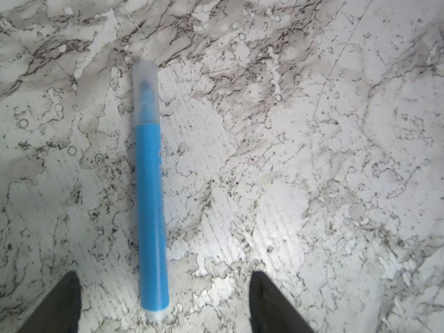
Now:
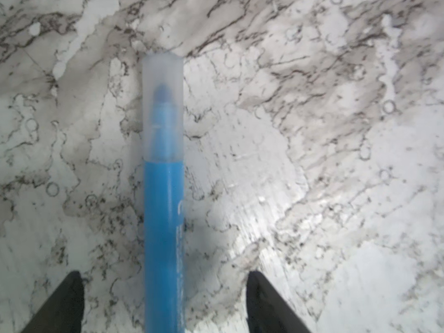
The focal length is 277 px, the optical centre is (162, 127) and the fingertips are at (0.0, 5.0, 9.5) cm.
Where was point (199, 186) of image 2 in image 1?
[170, 146]
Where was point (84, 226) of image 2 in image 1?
[93, 175]
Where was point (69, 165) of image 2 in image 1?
[84, 134]
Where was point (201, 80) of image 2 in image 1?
[168, 81]
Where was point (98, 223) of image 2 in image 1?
[103, 173]
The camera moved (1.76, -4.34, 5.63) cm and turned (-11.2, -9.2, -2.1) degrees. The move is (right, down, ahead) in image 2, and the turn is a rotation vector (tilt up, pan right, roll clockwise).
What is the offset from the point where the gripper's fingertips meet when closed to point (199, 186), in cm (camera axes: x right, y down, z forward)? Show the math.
Match in image 1: (170, 146)
Lens distortion: small
Corrected for the turn = (170, 146) rotated by (11.2, 9.2, 2.1) degrees = (216, 93)
Disparity in y = 93 − 186 = -93 px
Pixels from centre = 93 − 127 = -34 px
Depth = (focal length × move down − pixels from centre × move ahead) ÷ disparity = (277 × (-4.34) − (-34) × 5.63) ÷ (-93) = (-1202.18 − (-191.42)) ÷ (-93) = -1010.76 ÷ (-93) = 10.9 cm
Right of the camera = (x − centre x) × depth ÷ focal length = (199 − 162) × 10.9 ÷ 277 = 1.5 cm
Down from the camera = (y − centre y) × depth ÷ focal length = (186 − 127) × 10.9 ÷ 277 = 2.3 cm
Offset = (right, down, depth) − fingertips = (1.5, 2.3, 10.9) − (0.0, 5.0, 9.5) = (1.5, -2.7, 1.4) cm
Is that point where the fingertips would close? no
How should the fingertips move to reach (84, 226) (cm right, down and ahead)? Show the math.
Match in image 1: (93, 175)
Lens distortion: small
Corrected for the turn = (93, 175) rotated by (11.2, 9.2, 2.1) degrees = (139, 118)
Disparity in y = 118 − 226 = -108 px
Pixels from centre = 118 − 127 = -9 px
Depth = (focal length × move down − pixels from centre × move ahead) ÷ disparity = (277 × (-4.34) − (-9) × 5.63) ÷ (-108) = (-1202.18 − (-50.67)) ÷ (-108) = -1151.51 ÷ (-108) = 10.7 cm
Right of the camera ≈ -3.0 cm
Down from the camera ≈ 3.5 cm
Offset = (right, down, depth) − fingertips = (-3.0, 3.5, 10.7) − (0.0, 5.0, 9.5) = (-3.0, -1.5, 1.2) cm
Is that point where the fingertips would close? no
